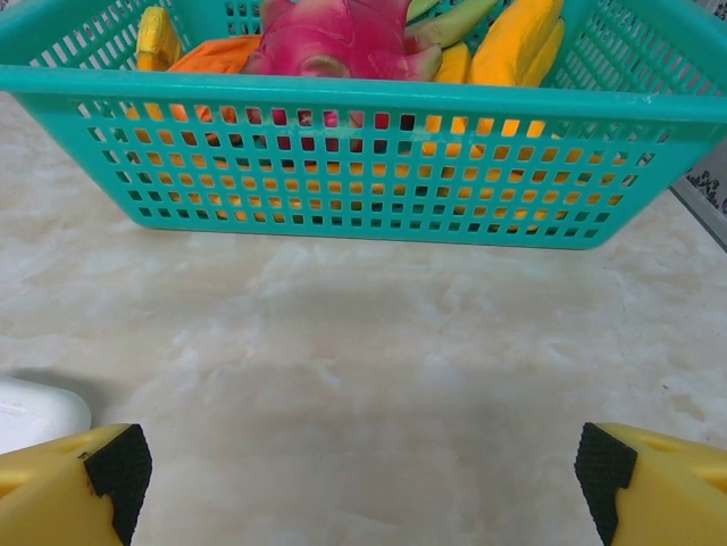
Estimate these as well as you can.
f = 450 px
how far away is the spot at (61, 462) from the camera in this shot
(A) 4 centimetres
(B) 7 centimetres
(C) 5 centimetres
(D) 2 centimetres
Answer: B
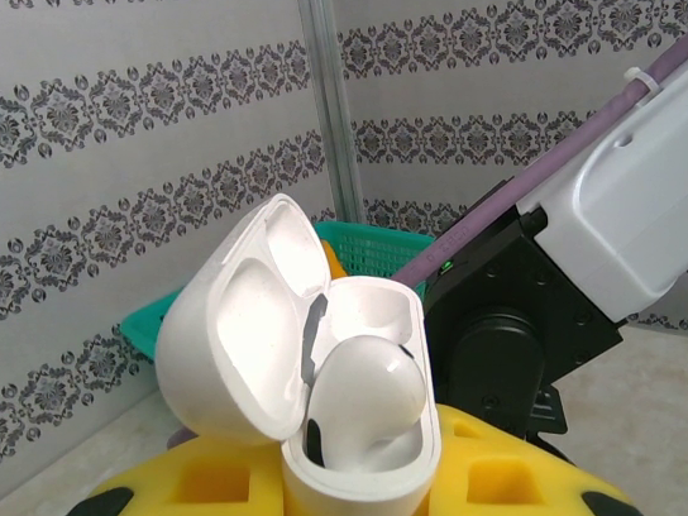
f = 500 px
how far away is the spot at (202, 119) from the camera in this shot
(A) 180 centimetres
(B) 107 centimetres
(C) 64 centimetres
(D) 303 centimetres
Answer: C
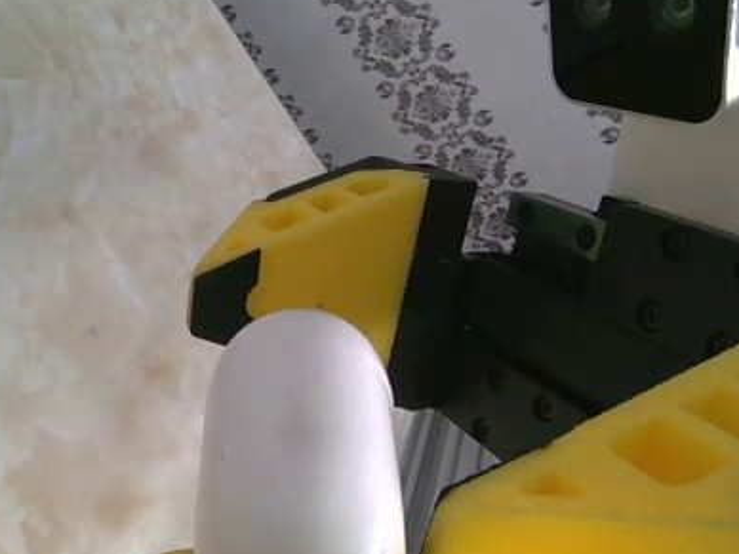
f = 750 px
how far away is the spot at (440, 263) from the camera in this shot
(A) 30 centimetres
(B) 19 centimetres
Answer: B
